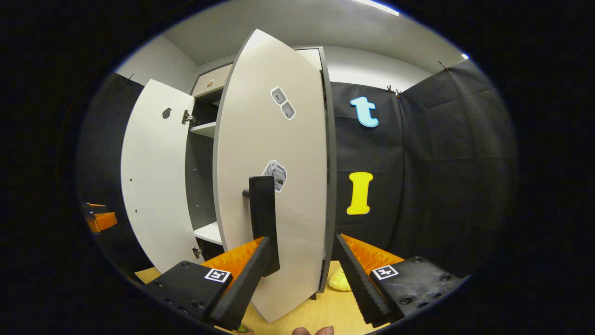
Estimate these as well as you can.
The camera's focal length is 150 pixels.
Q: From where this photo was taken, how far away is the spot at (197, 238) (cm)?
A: Its depth is about 42.3 centimetres.
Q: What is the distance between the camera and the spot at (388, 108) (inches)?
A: Around 35.1 inches.
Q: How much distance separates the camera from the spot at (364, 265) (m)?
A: The camera is 0.077 metres from the spot at (364, 265).
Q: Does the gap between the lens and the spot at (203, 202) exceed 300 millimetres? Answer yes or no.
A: Yes.
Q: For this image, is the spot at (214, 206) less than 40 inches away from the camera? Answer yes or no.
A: Yes.
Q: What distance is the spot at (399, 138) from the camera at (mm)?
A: The depth is 880 millimetres.
